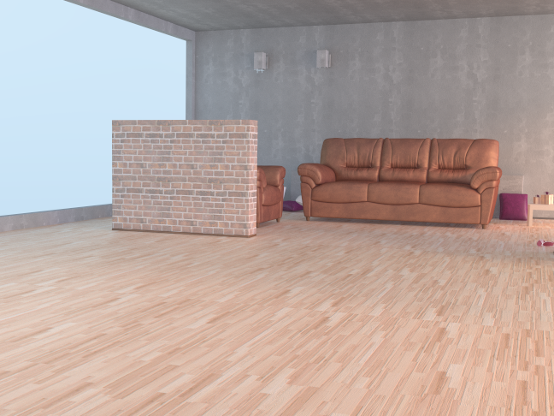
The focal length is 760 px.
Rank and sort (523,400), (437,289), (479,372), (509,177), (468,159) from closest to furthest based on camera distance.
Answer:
(523,400) → (479,372) → (437,289) → (468,159) → (509,177)

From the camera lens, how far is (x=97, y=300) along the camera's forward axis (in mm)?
3845

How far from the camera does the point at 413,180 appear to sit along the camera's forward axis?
8.83m

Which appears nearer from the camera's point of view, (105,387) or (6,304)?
(105,387)

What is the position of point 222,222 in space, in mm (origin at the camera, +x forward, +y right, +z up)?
(6911, -497, -129)

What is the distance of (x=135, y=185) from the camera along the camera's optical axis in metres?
7.17

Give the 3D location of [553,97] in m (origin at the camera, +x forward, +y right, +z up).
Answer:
(9.39, 3.34, 1.34)

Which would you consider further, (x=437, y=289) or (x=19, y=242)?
(x=19, y=242)

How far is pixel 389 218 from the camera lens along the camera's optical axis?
27.4ft

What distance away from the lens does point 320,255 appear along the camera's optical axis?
573cm

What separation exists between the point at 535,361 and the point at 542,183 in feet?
23.2

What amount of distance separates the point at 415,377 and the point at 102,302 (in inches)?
70.6

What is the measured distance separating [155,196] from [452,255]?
282cm

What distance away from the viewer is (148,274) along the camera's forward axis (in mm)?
4691

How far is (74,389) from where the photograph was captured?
2384 millimetres

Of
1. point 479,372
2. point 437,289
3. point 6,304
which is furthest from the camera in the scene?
point 437,289

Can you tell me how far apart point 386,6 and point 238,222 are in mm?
3591

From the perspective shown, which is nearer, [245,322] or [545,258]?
[245,322]

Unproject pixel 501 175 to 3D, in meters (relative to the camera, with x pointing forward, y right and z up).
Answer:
(8.62, 2.51, 0.36)

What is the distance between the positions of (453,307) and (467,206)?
4.40 metres

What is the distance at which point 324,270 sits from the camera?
5.02m

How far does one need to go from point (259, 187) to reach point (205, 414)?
5.57 metres

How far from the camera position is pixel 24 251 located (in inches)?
222
